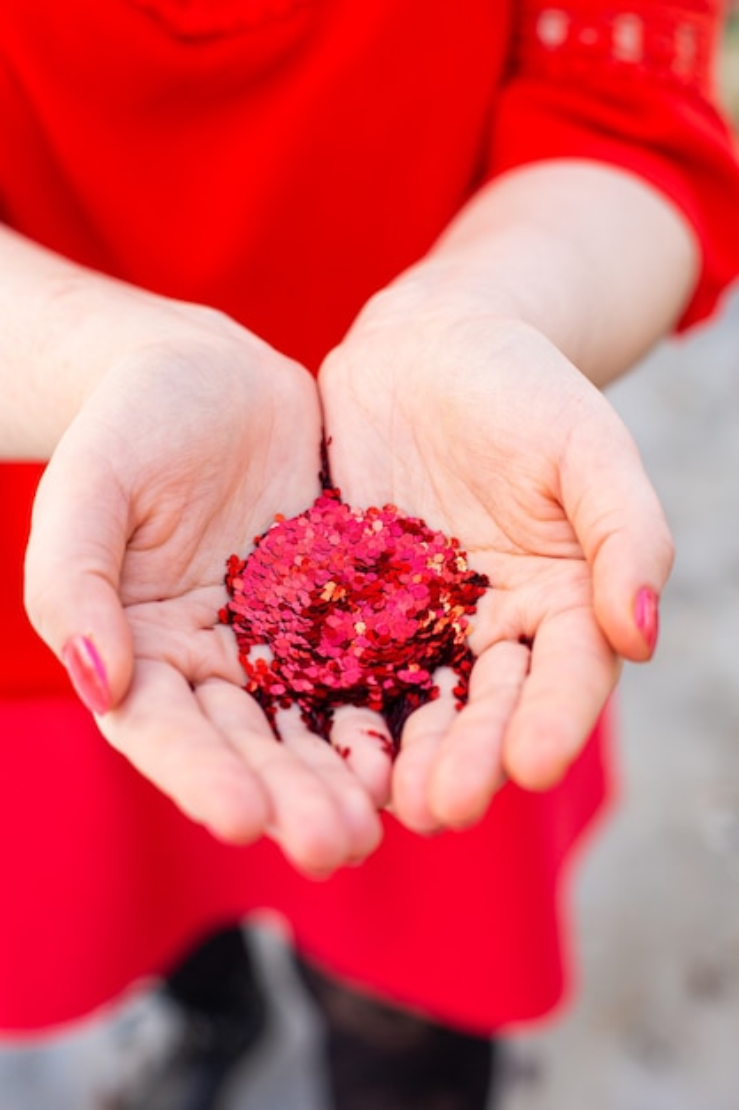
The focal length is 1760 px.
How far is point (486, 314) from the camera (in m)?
0.491
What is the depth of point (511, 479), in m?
0.465
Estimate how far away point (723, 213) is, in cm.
57.6
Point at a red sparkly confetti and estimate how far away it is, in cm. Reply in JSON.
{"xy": [351, 612], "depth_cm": 50.4}
